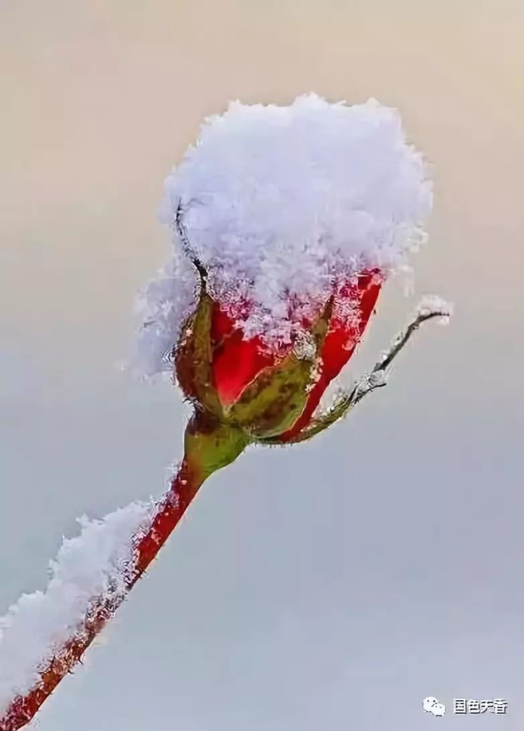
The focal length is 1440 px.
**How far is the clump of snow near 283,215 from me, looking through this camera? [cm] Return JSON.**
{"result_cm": 14.7}

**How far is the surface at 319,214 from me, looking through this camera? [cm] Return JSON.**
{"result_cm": 14.6}

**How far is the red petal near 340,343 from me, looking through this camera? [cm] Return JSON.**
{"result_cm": 14.7}

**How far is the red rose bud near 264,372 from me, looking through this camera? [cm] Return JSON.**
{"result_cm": 14.5}

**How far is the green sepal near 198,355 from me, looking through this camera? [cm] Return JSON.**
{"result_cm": 14.6}

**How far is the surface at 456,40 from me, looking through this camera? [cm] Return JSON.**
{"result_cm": 21.8}

